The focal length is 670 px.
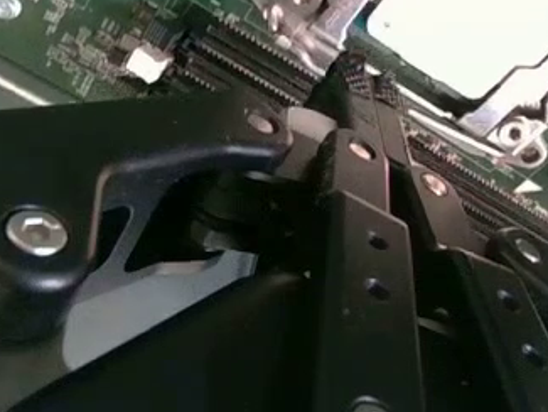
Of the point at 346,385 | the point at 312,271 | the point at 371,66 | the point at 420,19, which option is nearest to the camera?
the point at 346,385

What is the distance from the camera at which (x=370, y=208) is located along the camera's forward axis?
100 mm

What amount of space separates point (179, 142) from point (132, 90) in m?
0.098

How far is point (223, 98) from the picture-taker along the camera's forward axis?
111 mm

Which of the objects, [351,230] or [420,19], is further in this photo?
[420,19]

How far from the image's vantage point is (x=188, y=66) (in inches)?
7.12

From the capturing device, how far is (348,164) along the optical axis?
113mm

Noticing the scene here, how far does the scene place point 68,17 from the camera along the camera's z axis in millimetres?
180

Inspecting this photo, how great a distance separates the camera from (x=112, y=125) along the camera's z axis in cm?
9.3

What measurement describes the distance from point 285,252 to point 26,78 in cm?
12.0

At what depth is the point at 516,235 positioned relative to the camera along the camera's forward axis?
12.0 cm

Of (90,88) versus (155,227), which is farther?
(90,88)

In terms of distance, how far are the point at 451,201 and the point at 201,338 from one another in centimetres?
6.4

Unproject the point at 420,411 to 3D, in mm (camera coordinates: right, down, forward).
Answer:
(15, 20, 68)

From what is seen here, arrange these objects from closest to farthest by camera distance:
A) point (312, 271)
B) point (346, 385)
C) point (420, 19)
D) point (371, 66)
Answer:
point (346, 385) < point (312, 271) < point (420, 19) < point (371, 66)

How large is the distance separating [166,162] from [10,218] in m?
0.026

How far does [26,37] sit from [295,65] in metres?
0.076

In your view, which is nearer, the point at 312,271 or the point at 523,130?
the point at 312,271

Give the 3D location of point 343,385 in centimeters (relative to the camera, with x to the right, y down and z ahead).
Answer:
(0.7, 1.7, 6.7)

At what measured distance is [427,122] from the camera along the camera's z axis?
0.186 meters

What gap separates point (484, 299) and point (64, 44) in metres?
0.141

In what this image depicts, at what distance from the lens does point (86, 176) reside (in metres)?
0.082

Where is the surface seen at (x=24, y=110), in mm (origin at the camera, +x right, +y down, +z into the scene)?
(-32, -12, 86)
